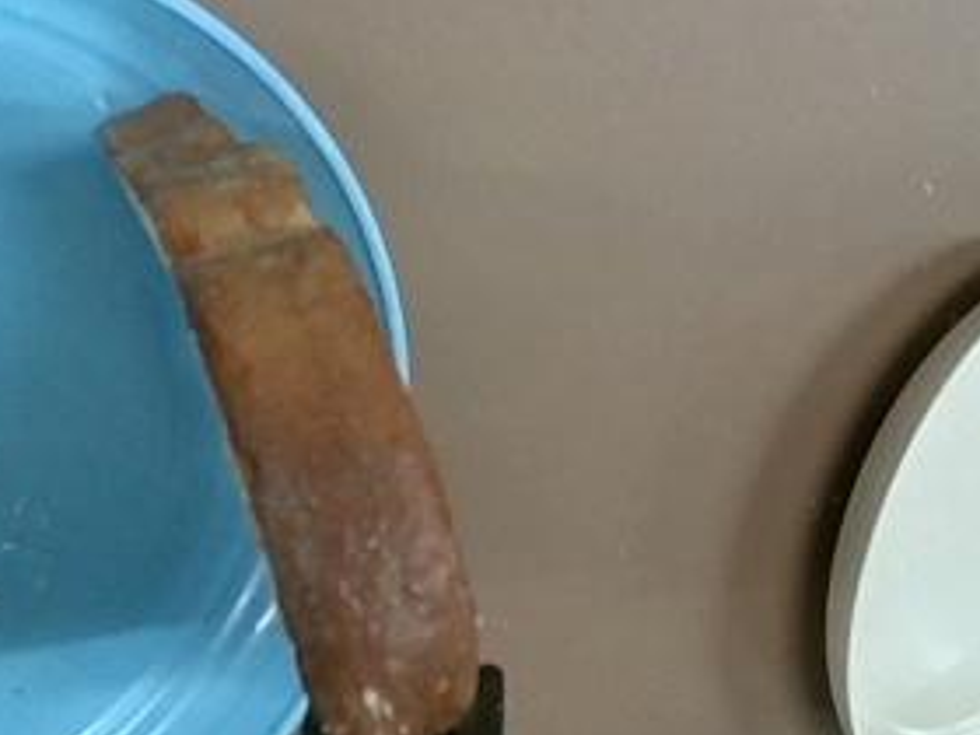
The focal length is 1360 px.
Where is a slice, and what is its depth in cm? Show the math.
Location: (327, 442)
Endpoints: (233, 450), (404, 387)
Apparent size = √((404 − 233)² + (450 − 387)²) = 182 px
True size ≈ 1.9 cm
Distance from the camera = focal length × true size ÷ apparent size = 1360 × 1.9 ÷ 182 = 14.2 cm
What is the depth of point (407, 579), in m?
0.13
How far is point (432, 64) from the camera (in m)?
0.29
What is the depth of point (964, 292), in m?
0.42
